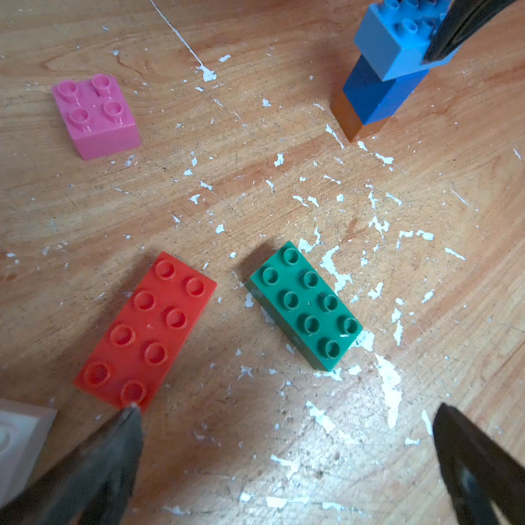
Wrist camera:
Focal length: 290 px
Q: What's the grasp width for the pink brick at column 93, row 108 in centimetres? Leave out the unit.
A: 3.2
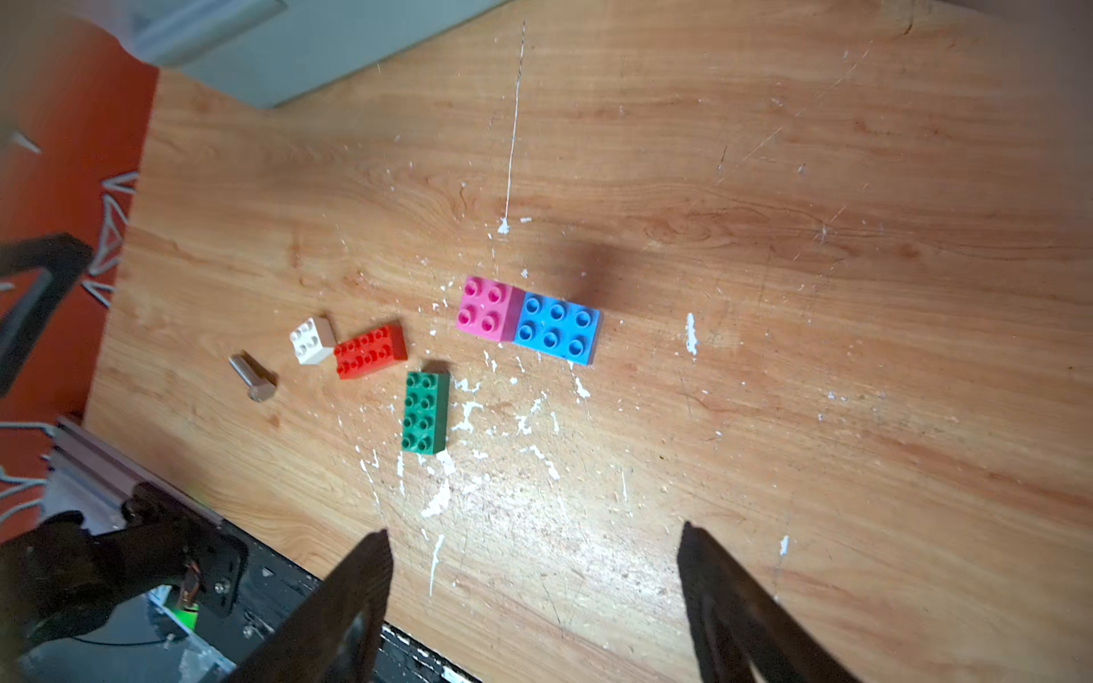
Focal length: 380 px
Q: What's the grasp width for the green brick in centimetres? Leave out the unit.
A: 3.7
